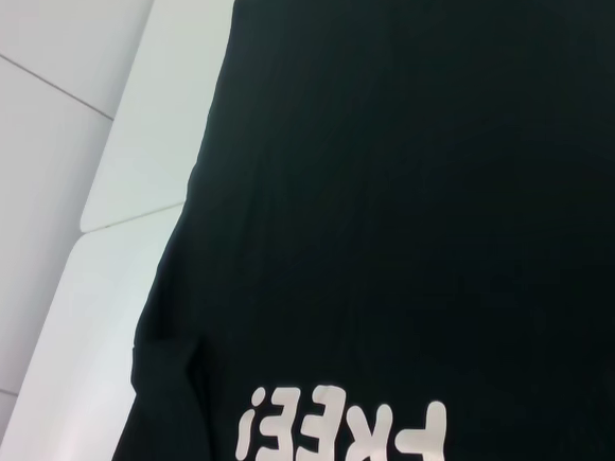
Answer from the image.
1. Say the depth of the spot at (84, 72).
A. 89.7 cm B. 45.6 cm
A
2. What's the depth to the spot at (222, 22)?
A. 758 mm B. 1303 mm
A
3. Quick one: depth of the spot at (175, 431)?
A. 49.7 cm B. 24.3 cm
A
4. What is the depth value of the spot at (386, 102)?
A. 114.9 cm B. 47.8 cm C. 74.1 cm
B
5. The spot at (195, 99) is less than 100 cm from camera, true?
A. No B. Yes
B
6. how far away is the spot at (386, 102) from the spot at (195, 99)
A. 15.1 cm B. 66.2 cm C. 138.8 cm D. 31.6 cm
D
